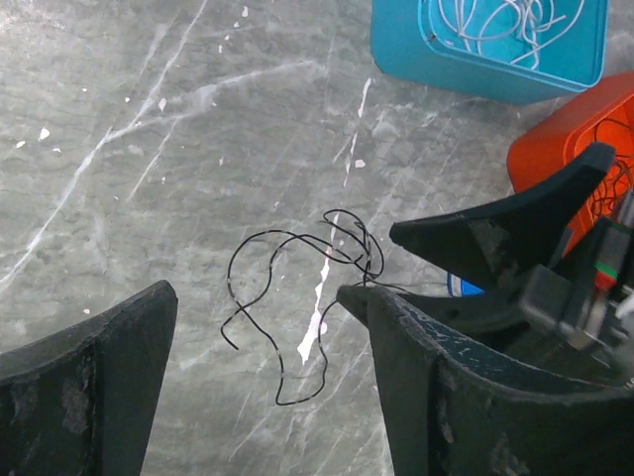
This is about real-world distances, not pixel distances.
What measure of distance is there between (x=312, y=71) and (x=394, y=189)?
10.8 cm

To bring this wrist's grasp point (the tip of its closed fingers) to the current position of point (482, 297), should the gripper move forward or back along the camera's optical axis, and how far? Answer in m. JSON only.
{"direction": "forward", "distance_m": 0.019}

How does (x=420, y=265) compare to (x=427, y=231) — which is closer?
(x=427, y=231)

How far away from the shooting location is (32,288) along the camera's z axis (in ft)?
0.740

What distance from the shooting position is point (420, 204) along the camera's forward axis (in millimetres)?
352

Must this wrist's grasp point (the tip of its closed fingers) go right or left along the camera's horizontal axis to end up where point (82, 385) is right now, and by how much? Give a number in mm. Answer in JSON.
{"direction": "left", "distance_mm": 29}

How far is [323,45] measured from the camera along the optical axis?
301 mm

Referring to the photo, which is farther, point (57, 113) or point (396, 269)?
point (396, 269)

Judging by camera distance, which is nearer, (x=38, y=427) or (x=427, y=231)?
(x=38, y=427)

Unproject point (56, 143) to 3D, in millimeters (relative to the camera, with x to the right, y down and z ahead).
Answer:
(-144, -53, 227)

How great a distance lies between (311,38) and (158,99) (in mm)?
116

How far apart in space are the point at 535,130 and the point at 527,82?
0.239 feet

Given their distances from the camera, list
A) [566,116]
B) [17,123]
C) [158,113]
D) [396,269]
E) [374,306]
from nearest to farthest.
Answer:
1. [374,306]
2. [17,123]
3. [158,113]
4. [396,269]
5. [566,116]

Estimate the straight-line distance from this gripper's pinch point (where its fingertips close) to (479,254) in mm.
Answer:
141

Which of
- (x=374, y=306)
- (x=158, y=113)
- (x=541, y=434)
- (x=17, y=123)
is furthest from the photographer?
(x=158, y=113)

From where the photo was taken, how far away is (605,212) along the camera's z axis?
46.1 cm

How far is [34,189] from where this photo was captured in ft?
0.732

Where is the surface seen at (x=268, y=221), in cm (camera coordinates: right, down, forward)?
(-3.3, -1.1, 29.0)

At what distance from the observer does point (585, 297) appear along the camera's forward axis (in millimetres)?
140

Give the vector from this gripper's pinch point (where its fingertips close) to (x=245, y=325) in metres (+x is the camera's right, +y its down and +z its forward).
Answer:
(-0.033, 0.041, 0.138)

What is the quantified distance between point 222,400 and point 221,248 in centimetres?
10.2

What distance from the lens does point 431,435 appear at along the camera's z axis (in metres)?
0.087

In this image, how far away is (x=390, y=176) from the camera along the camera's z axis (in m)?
0.336

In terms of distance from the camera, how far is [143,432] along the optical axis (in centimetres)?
11.3

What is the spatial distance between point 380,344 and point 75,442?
0.083 metres

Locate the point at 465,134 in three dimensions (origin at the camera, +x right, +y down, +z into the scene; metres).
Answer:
(0.124, -0.087, 0.369)

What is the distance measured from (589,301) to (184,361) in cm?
22.2
